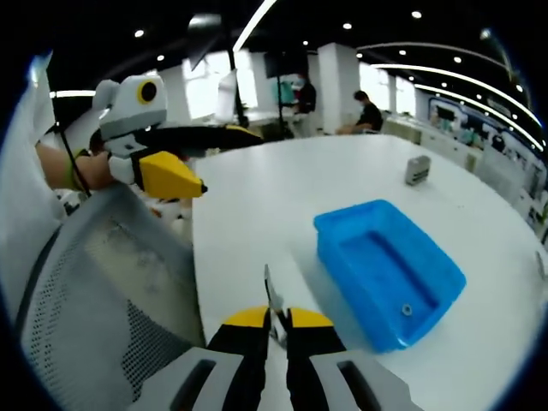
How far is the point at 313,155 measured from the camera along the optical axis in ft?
1.829

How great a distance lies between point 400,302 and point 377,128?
260.6 cm

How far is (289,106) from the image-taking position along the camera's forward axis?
166.7 centimetres

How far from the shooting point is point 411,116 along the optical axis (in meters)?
3.400

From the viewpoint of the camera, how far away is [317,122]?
153.15 inches

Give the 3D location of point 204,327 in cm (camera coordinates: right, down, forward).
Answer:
(-7.5, 11.4, 15.4)

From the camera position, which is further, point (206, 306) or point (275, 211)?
point (275, 211)

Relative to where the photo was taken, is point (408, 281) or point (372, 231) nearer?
point (408, 281)

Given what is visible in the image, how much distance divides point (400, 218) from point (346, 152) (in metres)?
0.454

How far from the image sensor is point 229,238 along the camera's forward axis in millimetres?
266

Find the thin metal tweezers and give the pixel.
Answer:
[270,292]

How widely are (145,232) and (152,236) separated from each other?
12 millimetres

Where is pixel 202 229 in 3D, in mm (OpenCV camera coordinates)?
(-125, 18, 288)

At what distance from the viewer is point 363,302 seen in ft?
0.446

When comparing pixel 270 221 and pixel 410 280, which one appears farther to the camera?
pixel 270 221

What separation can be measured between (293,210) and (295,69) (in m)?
1.773

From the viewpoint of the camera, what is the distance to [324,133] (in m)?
3.732

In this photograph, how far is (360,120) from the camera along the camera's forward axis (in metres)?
2.099
